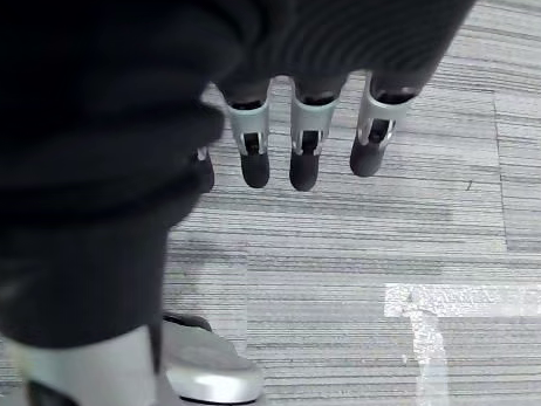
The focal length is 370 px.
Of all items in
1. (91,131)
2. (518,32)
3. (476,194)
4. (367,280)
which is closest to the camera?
(91,131)

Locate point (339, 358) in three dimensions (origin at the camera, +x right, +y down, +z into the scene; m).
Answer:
(0.102, 0.230, 0.530)

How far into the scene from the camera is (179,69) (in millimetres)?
56

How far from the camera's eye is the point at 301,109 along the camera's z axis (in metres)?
0.15

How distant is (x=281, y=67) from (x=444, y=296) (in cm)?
59.0

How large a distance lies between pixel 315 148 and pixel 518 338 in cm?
57.4

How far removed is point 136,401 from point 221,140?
0.55m

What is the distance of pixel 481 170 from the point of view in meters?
0.66

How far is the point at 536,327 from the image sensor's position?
1.935 ft

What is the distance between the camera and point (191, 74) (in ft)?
0.19

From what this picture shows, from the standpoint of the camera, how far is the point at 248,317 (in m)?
0.53

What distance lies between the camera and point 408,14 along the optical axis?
76 mm

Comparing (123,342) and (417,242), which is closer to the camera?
(123,342)

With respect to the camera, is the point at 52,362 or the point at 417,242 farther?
the point at 417,242

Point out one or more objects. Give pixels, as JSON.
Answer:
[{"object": "grey floor", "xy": [500, 219]}]

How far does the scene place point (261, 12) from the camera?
0.07 m

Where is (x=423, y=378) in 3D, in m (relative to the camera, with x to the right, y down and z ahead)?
(0.228, 0.262, 0.540)

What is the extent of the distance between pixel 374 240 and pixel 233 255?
225 mm
